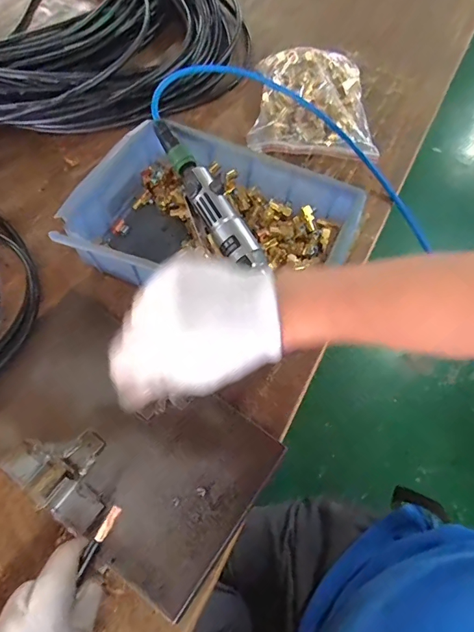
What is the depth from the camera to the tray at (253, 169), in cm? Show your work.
Edge pixels: (91, 170), (345, 262)
Physical size across the line of sight ≈ 32.0 cm
Size in the image = √((345 − 91)² + (262 − 170)²) = 270 px
Focal length ≈ 410 px
Distance = focal length × physical size ÷ size in the image = 410 × 32.0 ÷ 270 = 48.6 cm
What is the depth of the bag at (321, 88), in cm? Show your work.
Edge pixels: (248, 145), (375, 146)
Physical size across the line of sight ≈ 20.1 cm
Size in the image = √((375 − 248)² + (146 − 145)²) = 127 px
Distance = focal length × physical size ÷ size in the image = 410 × 20.1 ÷ 127 = 64.9 cm
